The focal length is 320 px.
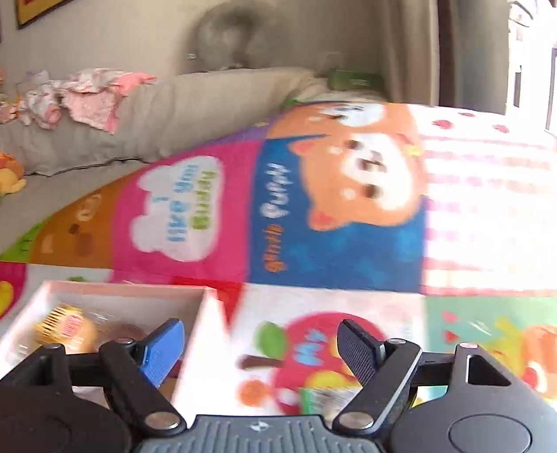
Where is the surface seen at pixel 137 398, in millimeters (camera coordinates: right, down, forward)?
(-30, 37, 59)

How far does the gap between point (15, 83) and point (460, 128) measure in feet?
6.608

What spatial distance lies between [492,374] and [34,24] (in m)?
1.981

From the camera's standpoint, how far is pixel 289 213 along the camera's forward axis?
14.46 inches

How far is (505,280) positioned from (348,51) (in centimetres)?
97.1

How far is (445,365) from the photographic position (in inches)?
3.16

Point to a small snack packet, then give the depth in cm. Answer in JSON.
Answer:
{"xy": [325, 398], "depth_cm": 23.4}

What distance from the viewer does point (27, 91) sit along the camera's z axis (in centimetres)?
122.5

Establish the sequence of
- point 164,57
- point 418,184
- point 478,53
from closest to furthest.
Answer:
point 418,184, point 478,53, point 164,57

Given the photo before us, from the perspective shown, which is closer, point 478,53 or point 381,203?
point 381,203

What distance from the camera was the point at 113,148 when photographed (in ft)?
3.573

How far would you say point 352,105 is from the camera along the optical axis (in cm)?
47.5

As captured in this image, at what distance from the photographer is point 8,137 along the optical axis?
1.170 m

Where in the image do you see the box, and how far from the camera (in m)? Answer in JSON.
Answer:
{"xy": [202, 336], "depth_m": 0.242}

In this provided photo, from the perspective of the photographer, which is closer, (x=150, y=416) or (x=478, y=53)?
(x=150, y=416)

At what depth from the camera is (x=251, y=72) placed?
3.130 feet

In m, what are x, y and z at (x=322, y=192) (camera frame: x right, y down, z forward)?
(0.049, -0.038, 0.361)

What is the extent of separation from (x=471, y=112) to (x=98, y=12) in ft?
4.779

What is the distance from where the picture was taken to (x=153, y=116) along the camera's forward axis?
1.013 metres

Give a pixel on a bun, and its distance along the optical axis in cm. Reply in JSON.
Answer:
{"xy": [67, 332], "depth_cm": 23.7}
